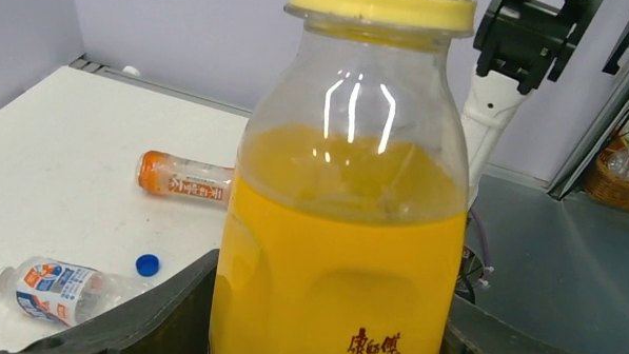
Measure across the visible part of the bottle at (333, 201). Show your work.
Real size ≈ 4.3 cm
Endpoints: (233, 190), (464, 217)
Apparent size = sqrt((464 - 233)^2 + (217 - 190)^2) = 233 px
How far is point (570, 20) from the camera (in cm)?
42.4
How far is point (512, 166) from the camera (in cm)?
92.9
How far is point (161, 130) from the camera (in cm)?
83.6
